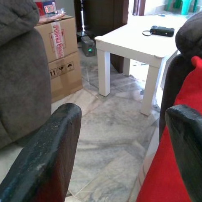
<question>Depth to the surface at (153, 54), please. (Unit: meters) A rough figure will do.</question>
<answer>0.69 m</answer>
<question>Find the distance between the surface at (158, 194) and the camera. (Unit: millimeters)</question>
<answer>323 mm</answer>
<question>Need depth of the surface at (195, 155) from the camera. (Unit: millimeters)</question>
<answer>65 mm</answer>
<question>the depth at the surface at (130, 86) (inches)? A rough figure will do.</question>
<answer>43 in</answer>
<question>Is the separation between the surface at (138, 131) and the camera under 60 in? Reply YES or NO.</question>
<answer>YES</answer>
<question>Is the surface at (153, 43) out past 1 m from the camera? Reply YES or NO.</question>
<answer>NO</answer>
